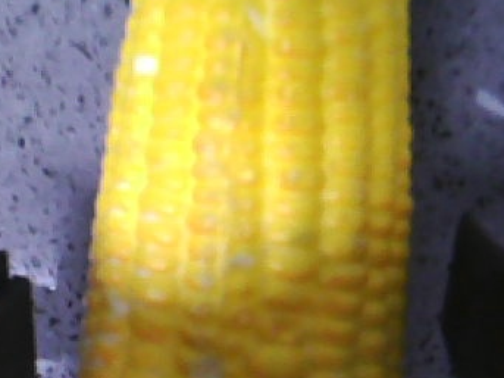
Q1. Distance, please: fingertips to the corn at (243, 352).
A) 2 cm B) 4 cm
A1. A

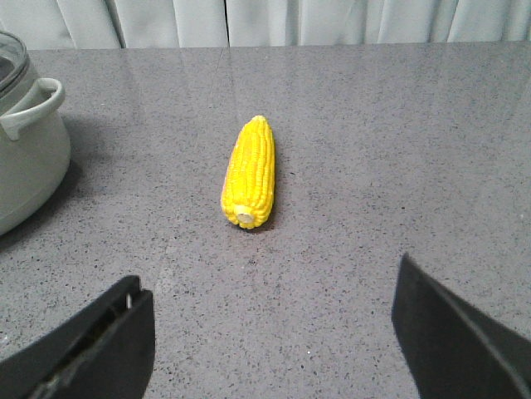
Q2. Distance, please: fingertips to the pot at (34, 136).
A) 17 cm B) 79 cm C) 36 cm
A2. C

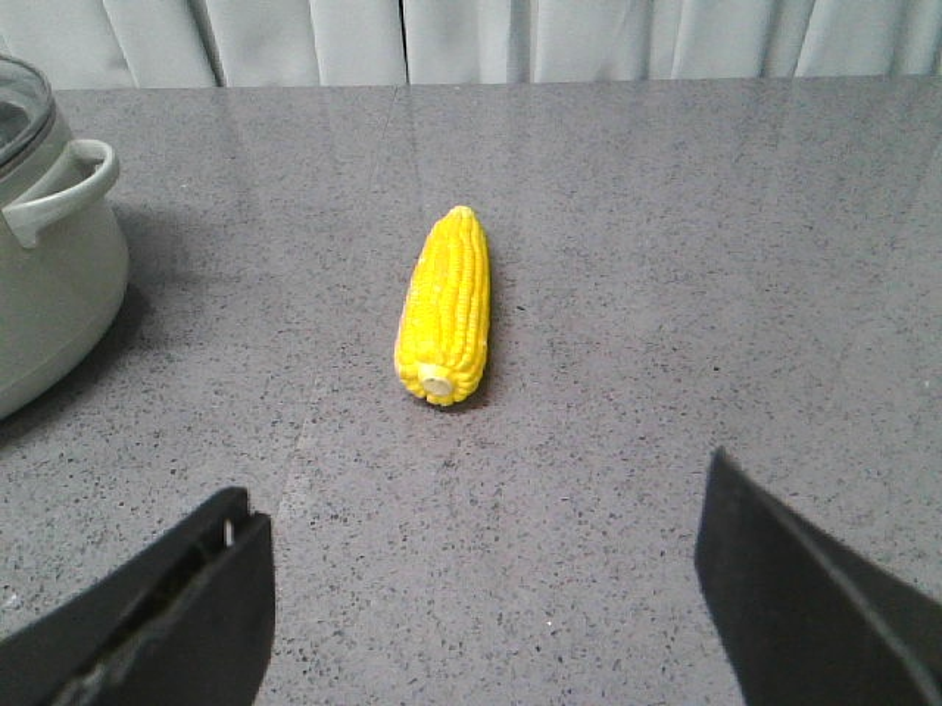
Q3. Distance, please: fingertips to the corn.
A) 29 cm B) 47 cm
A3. A

